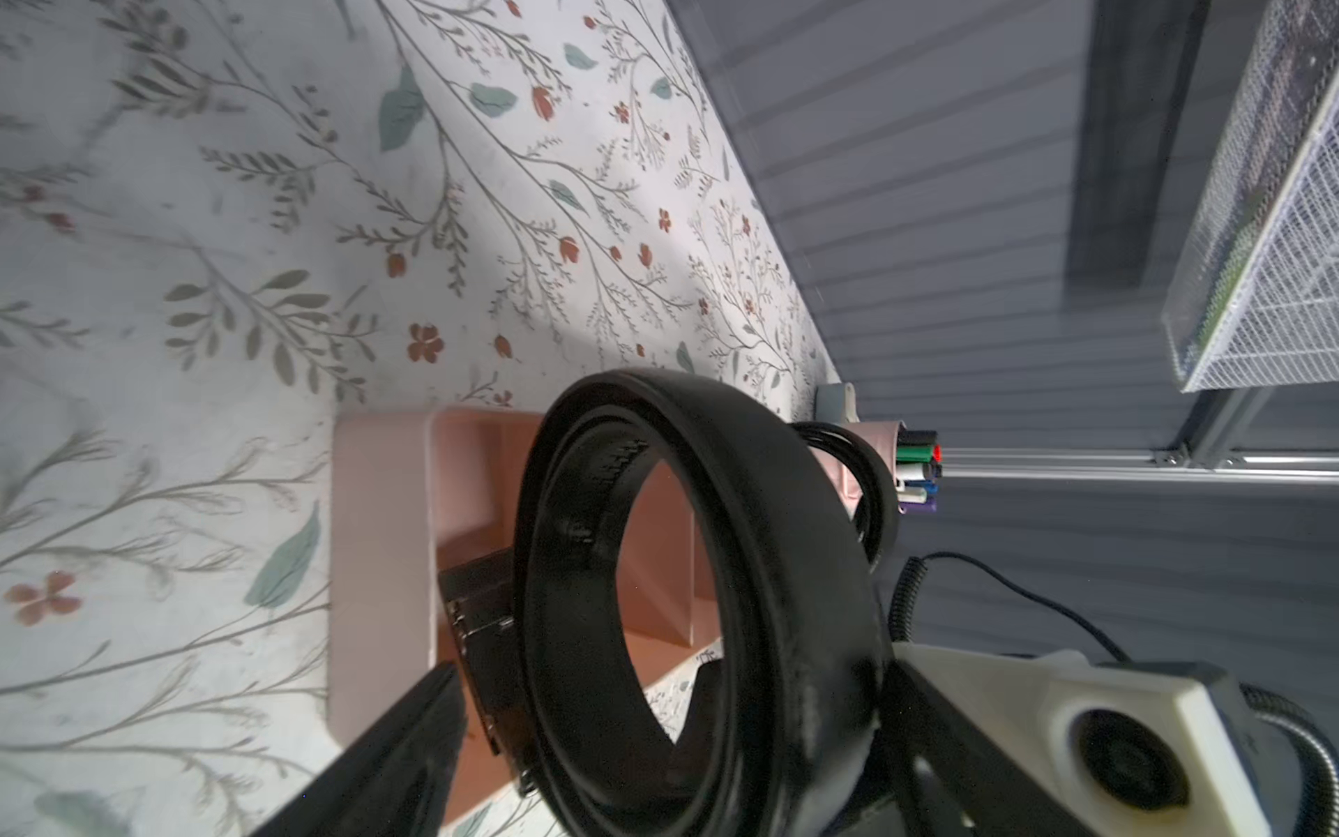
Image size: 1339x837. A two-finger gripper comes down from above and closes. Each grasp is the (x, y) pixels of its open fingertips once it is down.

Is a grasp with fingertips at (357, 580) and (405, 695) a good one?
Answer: No

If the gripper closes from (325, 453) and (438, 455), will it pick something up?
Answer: Yes

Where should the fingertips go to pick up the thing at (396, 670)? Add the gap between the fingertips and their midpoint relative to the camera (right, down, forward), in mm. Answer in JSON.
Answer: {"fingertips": [[312, 594], [440, 571]], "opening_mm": 40, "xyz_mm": [-96, 51, 158]}

